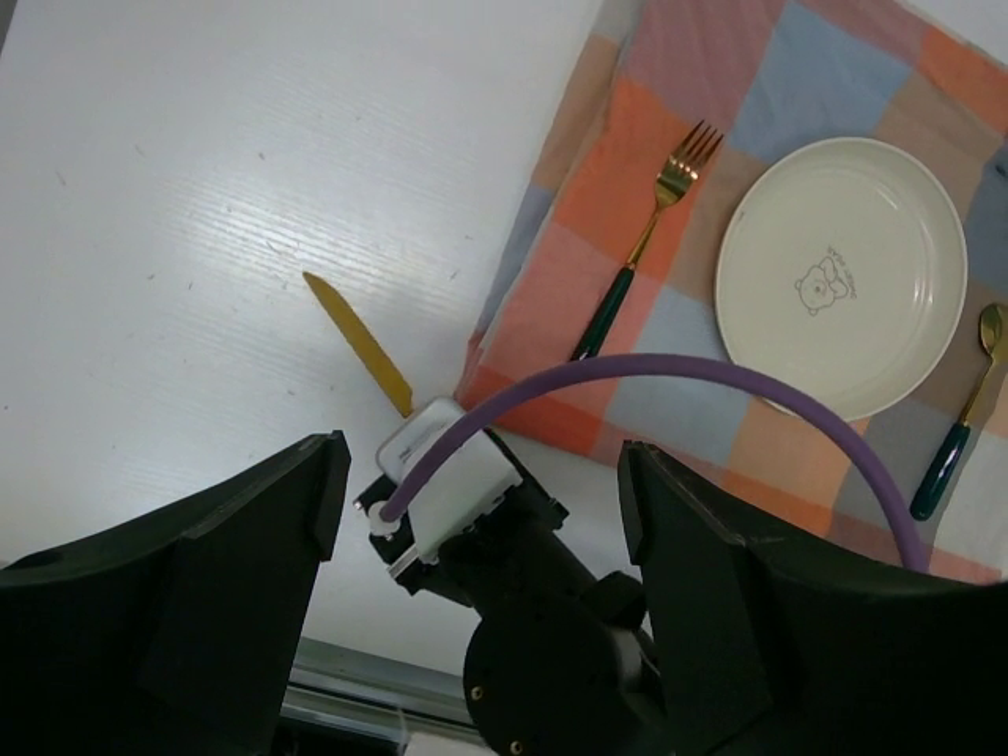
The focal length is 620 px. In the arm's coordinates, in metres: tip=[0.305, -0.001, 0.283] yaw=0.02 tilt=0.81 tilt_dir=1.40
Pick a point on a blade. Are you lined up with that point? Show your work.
Blade: pixel (358, 344)
Going straight down, the gripper lands at: (419, 373)
Error right in the picture ≈ -0.040 m
Error up in the picture ≈ 0.020 m
Picture right, in the arm's axes = (cos(yaw), sin(yaw)) = (cos(0.02), sin(0.02)) = (1.000, 0.020)
Picture up, in the arm's axes = (-sin(yaw), cos(yaw)) = (-0.020, 1.000)
Move = error right × picture right + error up × picture up = -0.040 × (1.000, 0.020) + 0.020 × (-0.020, 1.000) = (-0.040, 0.019) m
Target = tip + move = (0.305, -0.001) + (-0.040, 0.019) = (0.265, 0.018) m
Length of the move = √((-0.040)² + 0.019²) = 0.044 m
Lined up (within 0.02 m)? 0.044 ≥ 0.02, so no
